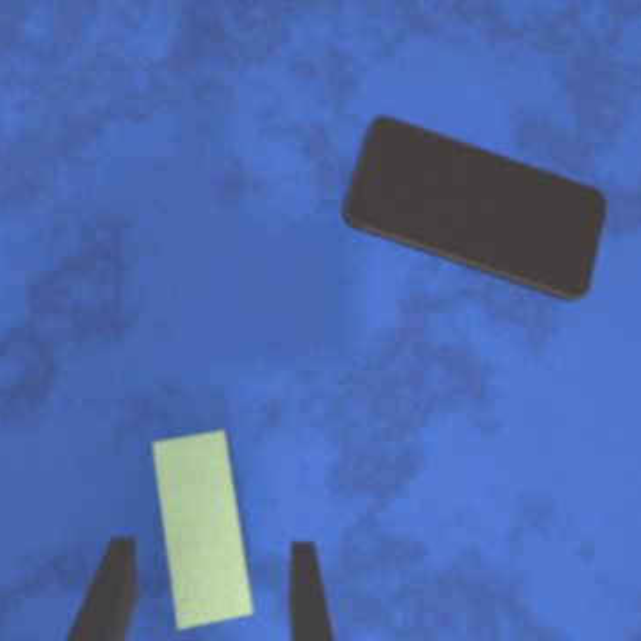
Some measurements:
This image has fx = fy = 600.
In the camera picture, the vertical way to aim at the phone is up.
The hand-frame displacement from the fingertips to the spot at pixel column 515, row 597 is 147 millimetres to the right, 120 millimetres down and 127 millimetres forward.
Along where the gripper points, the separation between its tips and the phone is 217 millimetres.
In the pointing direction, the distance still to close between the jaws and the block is 96 millimetres.
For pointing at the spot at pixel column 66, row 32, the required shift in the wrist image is up.
